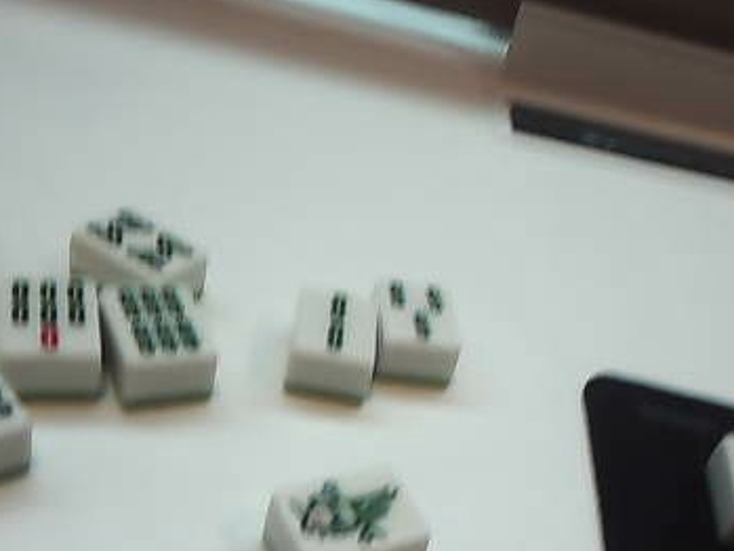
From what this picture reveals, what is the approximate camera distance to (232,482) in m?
0.327

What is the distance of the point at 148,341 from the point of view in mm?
343

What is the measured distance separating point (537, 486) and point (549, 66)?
422 millimetres

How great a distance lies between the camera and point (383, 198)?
0.520 metres

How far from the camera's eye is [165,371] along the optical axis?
0.341 metres

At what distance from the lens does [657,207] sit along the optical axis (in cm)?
59.2

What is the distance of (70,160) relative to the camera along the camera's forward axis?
47.9 cm

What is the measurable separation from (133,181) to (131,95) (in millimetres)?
94

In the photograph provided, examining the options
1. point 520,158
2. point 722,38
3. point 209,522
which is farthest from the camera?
point 722,38

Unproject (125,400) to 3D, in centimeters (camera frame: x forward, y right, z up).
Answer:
(34.3, -8.5, -4.5)

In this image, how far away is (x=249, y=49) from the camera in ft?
2.118

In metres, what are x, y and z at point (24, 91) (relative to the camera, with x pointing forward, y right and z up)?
(0.527, -0.178, 0.095)

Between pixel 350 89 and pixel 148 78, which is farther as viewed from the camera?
pixel 350 89

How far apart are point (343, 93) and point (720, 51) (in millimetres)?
291

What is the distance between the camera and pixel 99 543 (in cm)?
29.5

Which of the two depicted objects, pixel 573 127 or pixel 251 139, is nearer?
pixel 251 139

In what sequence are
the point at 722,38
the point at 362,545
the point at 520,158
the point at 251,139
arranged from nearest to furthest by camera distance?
the point at 362,545
the point at 251,139
the point at 520,158
the point at 722,38

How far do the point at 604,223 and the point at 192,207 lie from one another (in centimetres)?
23.8

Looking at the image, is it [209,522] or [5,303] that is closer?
[209,522]

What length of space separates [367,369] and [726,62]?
468mm

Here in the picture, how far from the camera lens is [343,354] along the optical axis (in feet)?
1.189

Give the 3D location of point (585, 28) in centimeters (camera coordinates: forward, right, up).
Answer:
(68.8, 15.6, 17.5)

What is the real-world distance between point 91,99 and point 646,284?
1.028 ft
